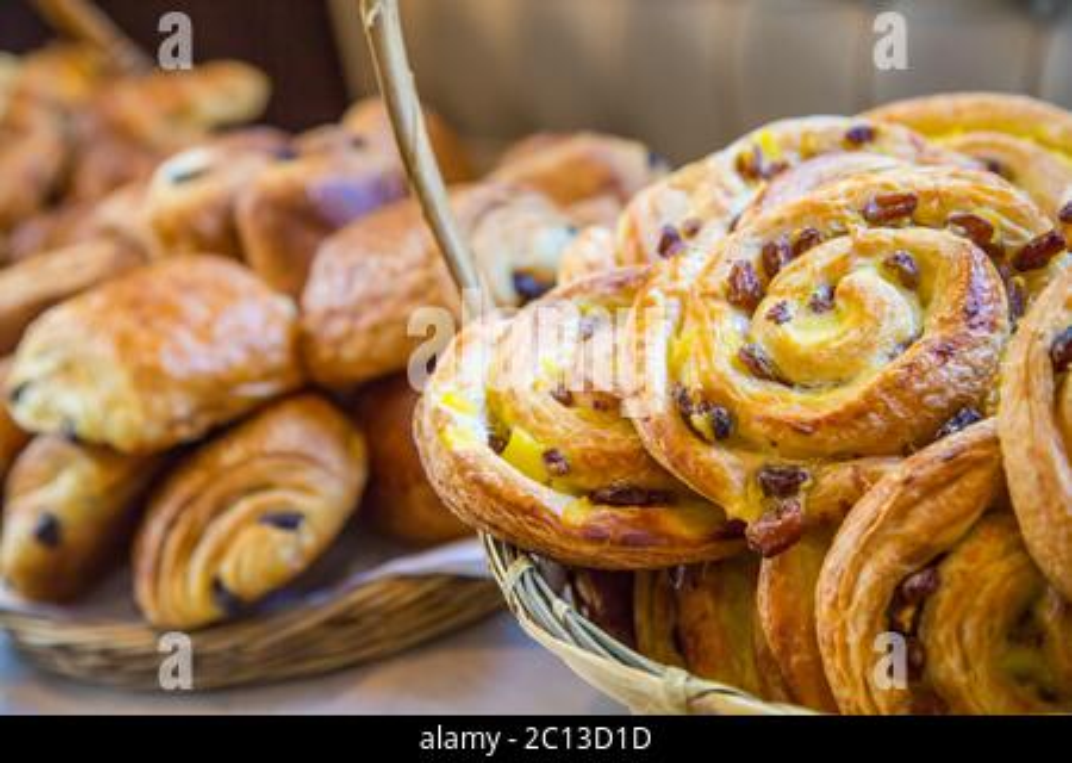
Question: What's the camera's distance to the raisin swirl pastry at pixel <832, 339>, in centimetres? Roughly is fine. Answer in JSON.
Answer: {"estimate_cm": 48}

Question: At what distance from the camera does the point at <534, 349> appear, in centimetres? Roughly is fine. Answer in JSON.
Answer: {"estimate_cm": 54}

Question: The point at <570, 389> is it farther from camera than the point at <935, 580>? Answer in JSON.
Answer: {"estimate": true}

